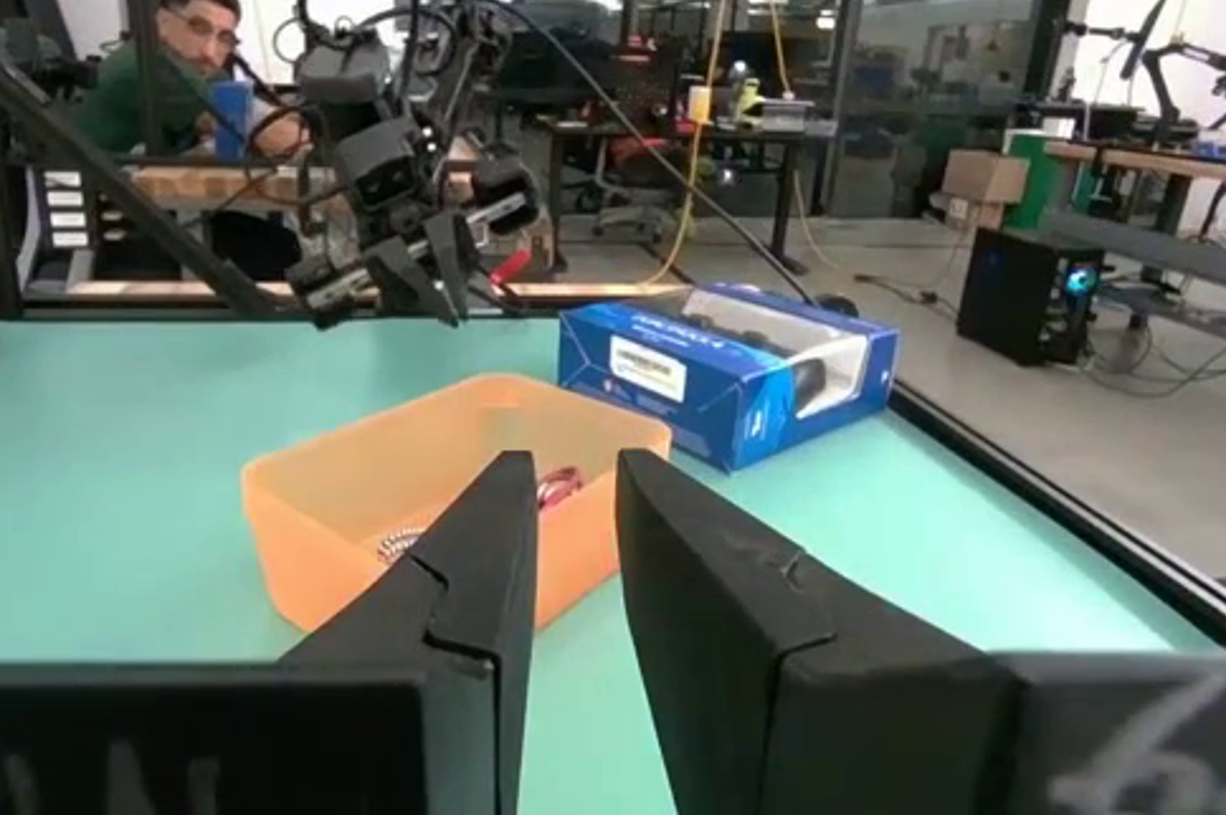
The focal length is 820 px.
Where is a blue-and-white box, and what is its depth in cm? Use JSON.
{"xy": [730, 360], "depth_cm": 52.0}
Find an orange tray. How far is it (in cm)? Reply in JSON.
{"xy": [353, 487], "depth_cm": 41.0}
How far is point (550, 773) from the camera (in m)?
0.291
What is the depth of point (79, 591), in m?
0.379
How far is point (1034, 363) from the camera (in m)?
3.000
